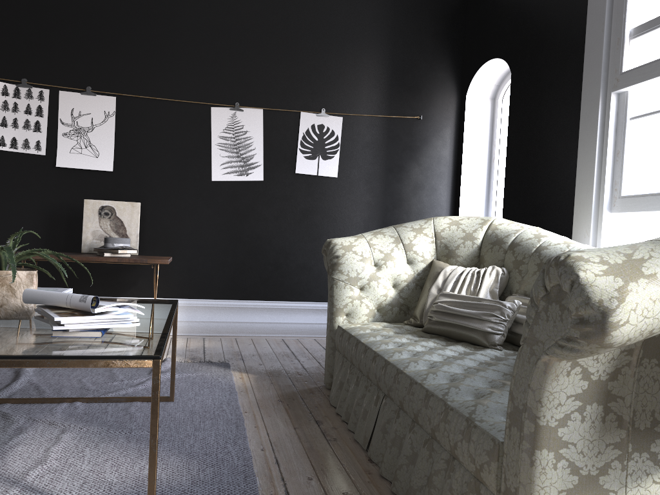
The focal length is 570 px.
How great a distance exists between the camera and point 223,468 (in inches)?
89.7

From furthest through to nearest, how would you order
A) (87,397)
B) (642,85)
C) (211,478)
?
(642,85)
(87,397)
(211,478)

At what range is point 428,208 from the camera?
5.64 meters

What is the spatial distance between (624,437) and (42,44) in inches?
202

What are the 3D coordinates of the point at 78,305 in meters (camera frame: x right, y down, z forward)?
(-0.86, 0.16, 1.95)

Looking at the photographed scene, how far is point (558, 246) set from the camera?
3.09 meters

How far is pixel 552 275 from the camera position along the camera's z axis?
1298 mm

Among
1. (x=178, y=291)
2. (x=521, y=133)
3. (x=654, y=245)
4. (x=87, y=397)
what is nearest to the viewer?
(x=654, y=245)

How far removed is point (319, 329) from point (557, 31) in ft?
10.4

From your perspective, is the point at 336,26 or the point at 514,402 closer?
the point at 514,402

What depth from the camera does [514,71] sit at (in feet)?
15.5

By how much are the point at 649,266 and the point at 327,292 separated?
4.32 metres

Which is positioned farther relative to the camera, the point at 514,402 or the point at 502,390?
the point at 502,390

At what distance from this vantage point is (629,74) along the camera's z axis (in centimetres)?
328

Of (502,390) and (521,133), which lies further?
(521,133)

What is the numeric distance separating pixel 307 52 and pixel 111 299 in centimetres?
328

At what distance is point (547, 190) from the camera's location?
165 inches

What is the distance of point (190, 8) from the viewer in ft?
16.6

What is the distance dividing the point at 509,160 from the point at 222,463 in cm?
349

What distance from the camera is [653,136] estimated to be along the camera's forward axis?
3.19 m

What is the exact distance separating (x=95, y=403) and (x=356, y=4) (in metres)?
4.21

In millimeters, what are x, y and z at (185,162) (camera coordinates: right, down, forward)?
(-1286, -864, 5102)

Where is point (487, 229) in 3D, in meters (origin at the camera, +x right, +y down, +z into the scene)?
(0.99, -0.19, 3.58)
